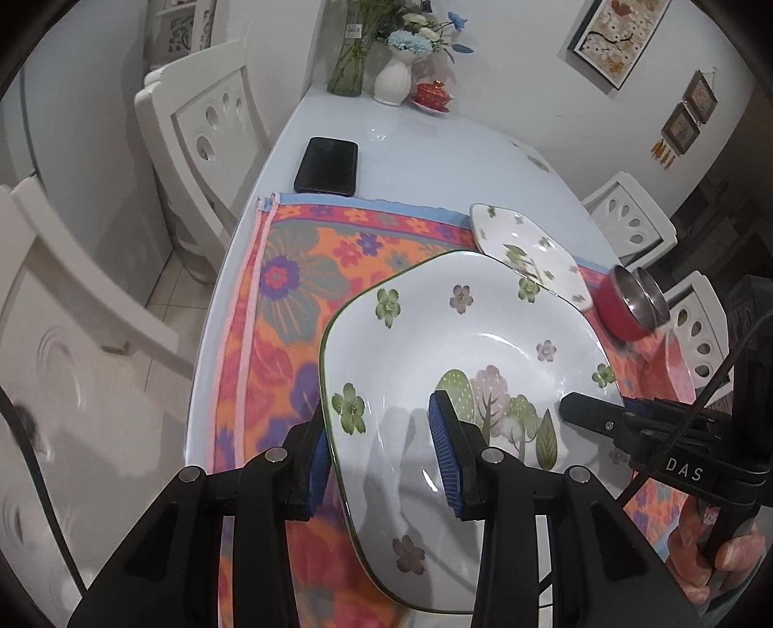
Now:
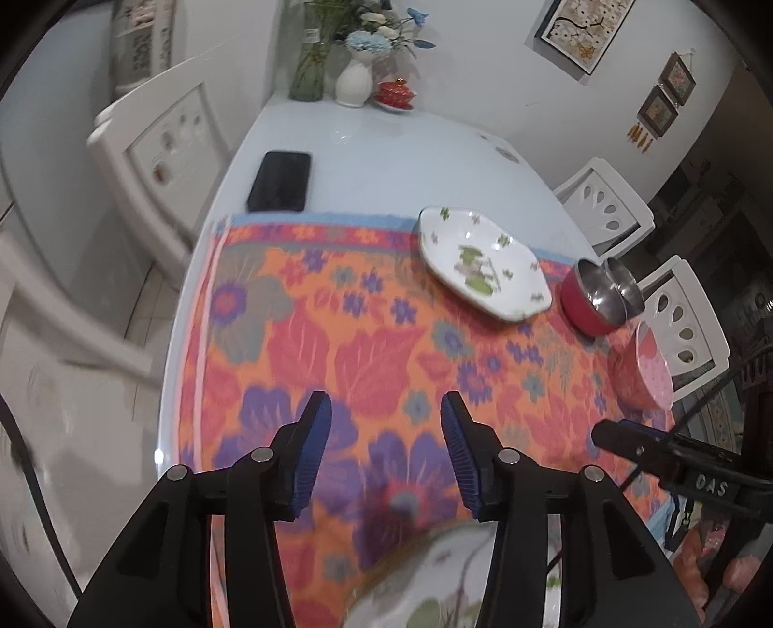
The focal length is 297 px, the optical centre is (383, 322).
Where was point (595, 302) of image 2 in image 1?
[630, 307]
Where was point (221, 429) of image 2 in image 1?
[269, 409]
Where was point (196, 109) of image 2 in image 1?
[238, 91]
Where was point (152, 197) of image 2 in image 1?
[194, 169]
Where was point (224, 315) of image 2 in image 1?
[274, 289]
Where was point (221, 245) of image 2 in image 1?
[270, 220]
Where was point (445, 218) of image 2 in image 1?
[491, 215]
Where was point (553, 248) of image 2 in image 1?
[583, 256]
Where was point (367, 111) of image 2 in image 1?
[404, 110]
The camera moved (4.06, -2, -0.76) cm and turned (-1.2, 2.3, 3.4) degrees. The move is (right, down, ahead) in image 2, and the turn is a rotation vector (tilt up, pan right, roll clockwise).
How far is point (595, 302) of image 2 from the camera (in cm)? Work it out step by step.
Match in image 1: (630, 307)
Lens distortion: too large to triangulate
Depth by eye ~ 38.0 cm
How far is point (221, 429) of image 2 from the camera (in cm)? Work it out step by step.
Match in image 1: (269, 409)
Lens distortion: too large to triangulate
Depth by eye ~ 19.0 cm
